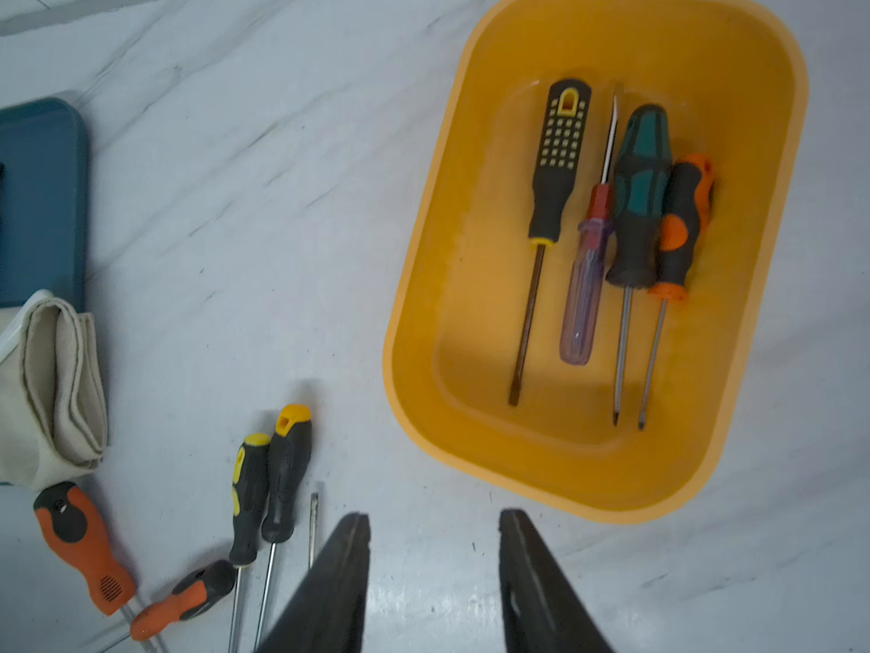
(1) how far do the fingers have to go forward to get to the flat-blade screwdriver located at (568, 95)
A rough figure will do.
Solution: 0.20 m.
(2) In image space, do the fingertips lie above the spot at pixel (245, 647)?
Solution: Yes.
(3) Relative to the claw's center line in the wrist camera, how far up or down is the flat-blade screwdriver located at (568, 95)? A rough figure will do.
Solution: Up: 0.09 m.
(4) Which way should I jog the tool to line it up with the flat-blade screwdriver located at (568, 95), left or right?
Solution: Right.
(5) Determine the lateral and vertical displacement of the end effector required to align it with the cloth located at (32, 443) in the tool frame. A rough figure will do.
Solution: Left: 0.31 m and down: 0.13 m.
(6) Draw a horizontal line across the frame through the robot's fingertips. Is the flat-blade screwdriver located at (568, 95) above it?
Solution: Yes.
